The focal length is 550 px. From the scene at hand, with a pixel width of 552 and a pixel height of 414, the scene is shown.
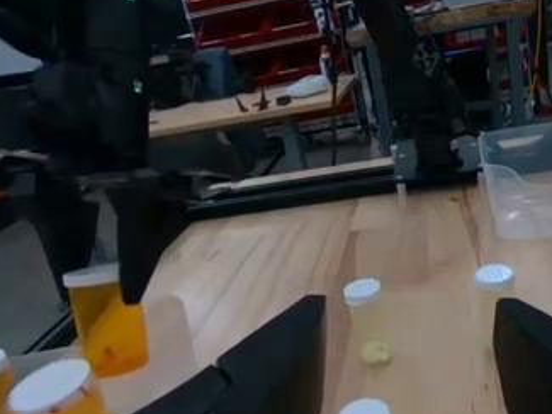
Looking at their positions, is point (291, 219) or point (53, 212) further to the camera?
point (291, 219)

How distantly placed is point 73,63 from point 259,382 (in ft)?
1.044

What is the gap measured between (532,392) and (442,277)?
1.397 feet

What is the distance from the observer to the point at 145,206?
0.352 metres

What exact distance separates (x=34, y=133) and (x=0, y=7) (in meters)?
0.068

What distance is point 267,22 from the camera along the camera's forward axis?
369.1 cm

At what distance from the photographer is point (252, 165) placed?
351.5 cm

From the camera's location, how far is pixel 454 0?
6.988 ft

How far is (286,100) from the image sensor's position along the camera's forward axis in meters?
2.323

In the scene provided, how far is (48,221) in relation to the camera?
380 mm

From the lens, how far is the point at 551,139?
639 millimetres

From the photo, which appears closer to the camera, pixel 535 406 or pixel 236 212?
pixel 535 406

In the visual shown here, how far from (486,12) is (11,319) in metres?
2.619

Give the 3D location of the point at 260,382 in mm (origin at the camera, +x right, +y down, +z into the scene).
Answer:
(-2, 22, 70)

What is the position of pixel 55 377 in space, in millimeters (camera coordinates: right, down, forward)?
(-130, 103, 350)

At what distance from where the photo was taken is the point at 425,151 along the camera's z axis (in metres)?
0.727

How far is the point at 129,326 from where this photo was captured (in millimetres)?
367

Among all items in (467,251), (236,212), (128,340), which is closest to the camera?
(128,340)

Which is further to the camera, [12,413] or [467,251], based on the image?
[467,251]

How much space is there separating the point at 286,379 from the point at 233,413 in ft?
0.037

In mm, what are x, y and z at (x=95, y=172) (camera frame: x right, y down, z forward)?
(-109, -21, 366)

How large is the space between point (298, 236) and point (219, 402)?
0.607 metres

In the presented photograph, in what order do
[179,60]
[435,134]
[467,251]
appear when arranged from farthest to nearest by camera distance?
[179,60]
[435,134]
[467,251]
